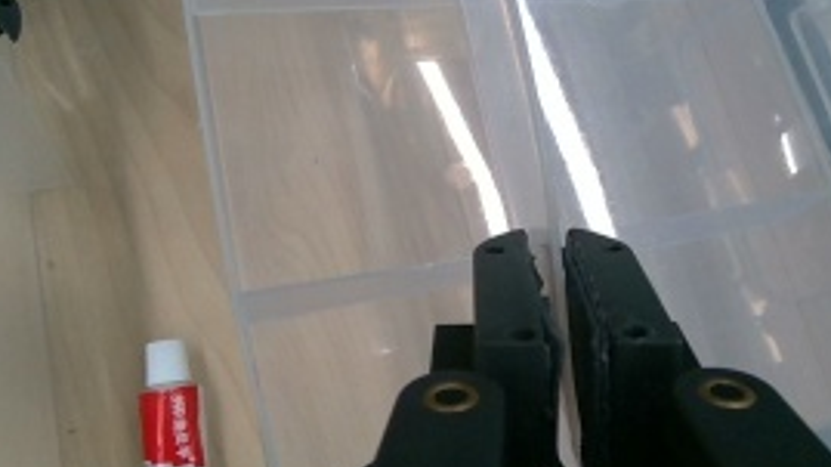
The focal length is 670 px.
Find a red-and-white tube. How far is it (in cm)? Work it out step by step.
Pixel: (171, 400)
Opposite edges: (142, 440), (203, 435)
Size in pixels = sqrt((203 - 142)^2 + (440 - 435)^2) = 61 px
Real size: about 2.0 cm
Distance = focal length * real size / size in pixels = 670 * 2.0 / 61 = 22.0 cm
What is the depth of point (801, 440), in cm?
6.3
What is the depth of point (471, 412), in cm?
6.9
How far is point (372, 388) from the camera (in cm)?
28.0
